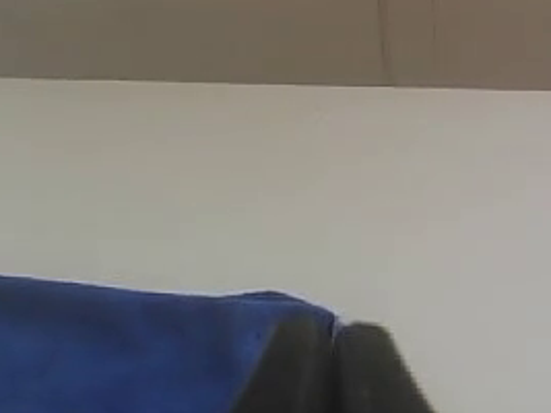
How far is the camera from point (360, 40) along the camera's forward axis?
0.926 meters

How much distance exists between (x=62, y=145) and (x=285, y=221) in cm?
22.9

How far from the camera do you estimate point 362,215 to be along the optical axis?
24.90 inches

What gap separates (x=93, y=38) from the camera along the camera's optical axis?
1.027 meters

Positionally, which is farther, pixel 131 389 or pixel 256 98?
pixel 256 98

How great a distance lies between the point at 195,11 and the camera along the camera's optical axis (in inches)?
38.23

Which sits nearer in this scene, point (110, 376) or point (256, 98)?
point (110, 376)

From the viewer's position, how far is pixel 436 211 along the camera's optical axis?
62.4 centimetres

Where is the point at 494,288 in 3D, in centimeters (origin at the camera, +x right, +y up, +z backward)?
(11.9, -4.4, -55.1)

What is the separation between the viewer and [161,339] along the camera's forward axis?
1.754 feet

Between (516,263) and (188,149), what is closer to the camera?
(516,263)

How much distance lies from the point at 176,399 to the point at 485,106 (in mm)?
358

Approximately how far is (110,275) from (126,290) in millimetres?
41

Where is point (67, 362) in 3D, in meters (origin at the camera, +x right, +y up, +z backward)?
(-0.106, -0.079, -0.536)

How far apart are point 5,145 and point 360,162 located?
0.288 metres

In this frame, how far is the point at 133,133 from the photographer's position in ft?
2.581

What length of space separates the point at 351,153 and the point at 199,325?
21.6 cm

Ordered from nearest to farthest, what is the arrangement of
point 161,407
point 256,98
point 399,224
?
point 161,407 < point 399,224 < point 256,98

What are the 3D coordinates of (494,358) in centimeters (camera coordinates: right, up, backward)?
(10.8, -7.4, -50.3)

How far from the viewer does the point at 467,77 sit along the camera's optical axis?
0.912 m

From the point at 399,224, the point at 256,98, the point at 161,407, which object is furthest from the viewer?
the point at 256,98

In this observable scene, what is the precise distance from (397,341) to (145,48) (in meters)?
0.570

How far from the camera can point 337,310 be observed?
1.819 feet
